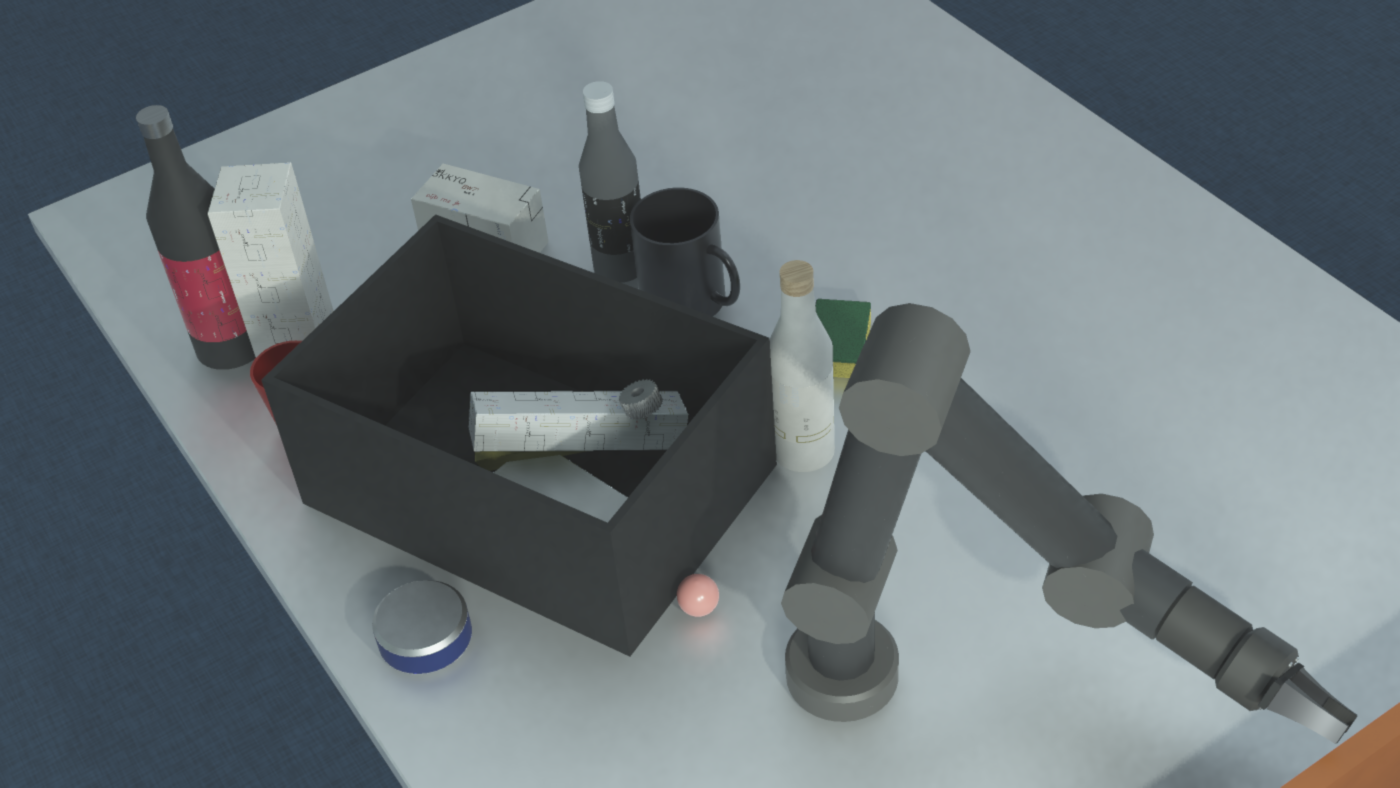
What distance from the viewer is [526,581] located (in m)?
1.64

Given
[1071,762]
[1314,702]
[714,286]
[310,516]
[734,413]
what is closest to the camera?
[1314,702]

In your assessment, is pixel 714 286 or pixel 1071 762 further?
pixel 714 286

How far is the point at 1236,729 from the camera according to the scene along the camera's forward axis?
1.53m

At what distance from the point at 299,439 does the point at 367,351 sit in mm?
124

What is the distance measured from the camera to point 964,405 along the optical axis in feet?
4.31

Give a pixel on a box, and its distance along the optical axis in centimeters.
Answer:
(269, 253), 180.5 centimeters

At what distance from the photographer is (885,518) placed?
1395 mm

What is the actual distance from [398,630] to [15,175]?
220.4 cm

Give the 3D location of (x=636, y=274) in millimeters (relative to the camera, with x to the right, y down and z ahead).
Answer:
(-68, -128, 1978)

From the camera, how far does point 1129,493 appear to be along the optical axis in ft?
5.65

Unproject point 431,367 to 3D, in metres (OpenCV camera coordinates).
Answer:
(-0.275, -0.027, 1.885)

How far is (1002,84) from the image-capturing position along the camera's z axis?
7.149 feet

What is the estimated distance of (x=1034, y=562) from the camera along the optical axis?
5.486 feet

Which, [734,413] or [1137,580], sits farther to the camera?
[734,413]

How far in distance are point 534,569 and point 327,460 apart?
23.2 cm

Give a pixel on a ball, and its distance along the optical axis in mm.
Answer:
[697, 595], 1629 mm

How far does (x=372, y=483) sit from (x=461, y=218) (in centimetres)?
39.7

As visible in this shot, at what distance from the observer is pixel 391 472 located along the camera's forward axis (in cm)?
164.5
